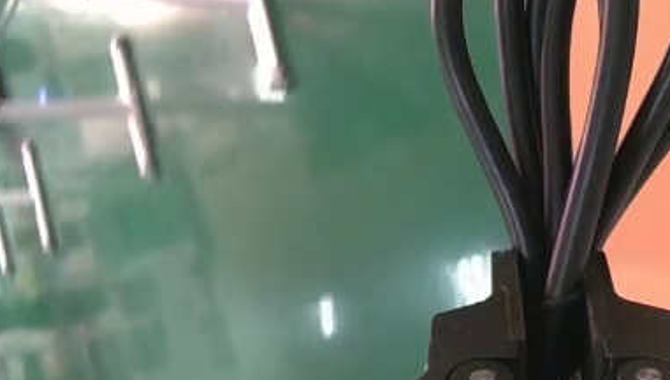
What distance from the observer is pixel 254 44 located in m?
2.044

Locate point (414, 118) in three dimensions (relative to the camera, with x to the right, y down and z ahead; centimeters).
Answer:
(16.5, -14.3, 157.7)

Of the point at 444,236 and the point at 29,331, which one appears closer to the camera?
the point at 444,236

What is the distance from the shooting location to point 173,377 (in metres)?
2.615

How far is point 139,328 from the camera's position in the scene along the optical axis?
9.119ft

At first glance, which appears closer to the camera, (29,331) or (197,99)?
(197,99)

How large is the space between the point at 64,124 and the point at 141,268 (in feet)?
2.299

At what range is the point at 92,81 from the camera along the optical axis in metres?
2.850

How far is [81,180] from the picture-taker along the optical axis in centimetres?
303.1

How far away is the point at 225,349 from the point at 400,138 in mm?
1011

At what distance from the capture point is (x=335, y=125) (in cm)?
179.9

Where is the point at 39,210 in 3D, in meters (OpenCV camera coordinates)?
(-1.156, 0.098, 3.403)

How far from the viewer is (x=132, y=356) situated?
284.2 cm

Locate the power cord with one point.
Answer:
(579, 37)

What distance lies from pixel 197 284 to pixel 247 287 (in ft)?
0.919

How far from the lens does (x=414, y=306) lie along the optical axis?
1.626m

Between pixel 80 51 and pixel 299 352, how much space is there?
1445mm

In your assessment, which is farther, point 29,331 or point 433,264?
point 29,331
